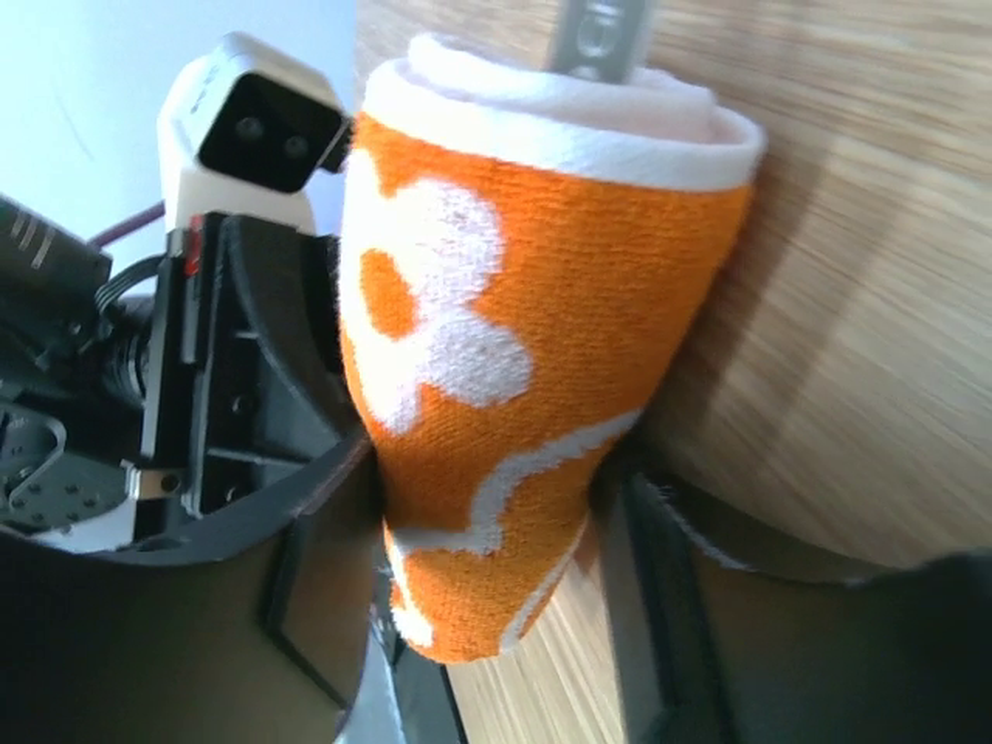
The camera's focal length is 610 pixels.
> Along the viewing direction, how far away is the orange-print towel located at [543, 220]?
8.5 cm
> How far do the fingertips need to slide left or right to match up with the orange-print towel located at [543, 220]?
0.9 cm to the right
